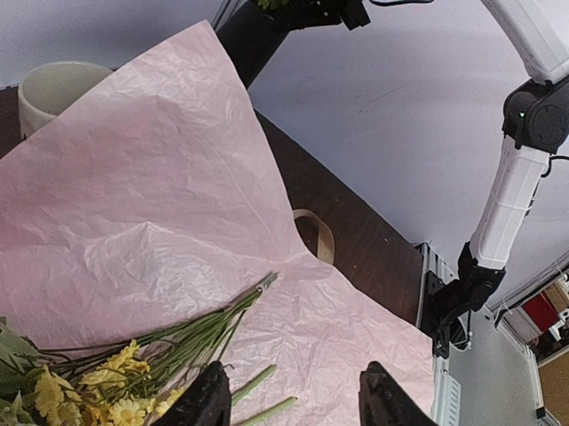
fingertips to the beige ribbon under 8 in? No
